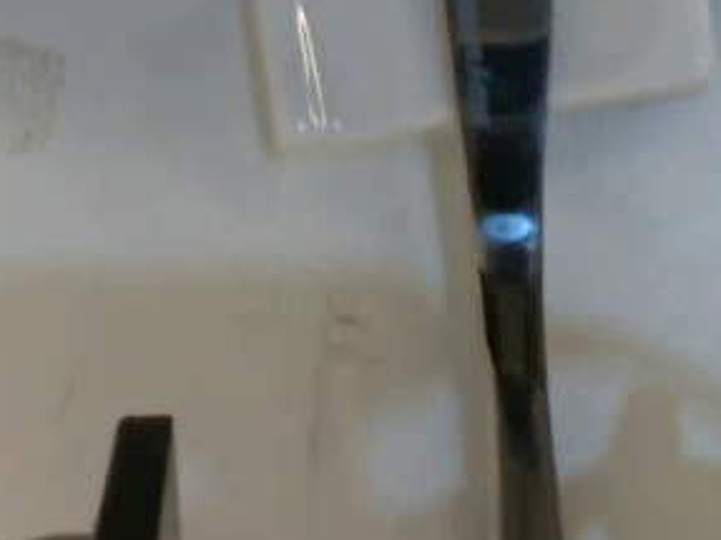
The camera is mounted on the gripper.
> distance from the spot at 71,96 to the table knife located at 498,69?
78 mm
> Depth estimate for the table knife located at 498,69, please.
246 mm
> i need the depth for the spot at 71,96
271 mm
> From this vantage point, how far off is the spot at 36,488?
274 mm
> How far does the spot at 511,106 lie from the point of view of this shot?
248 mm
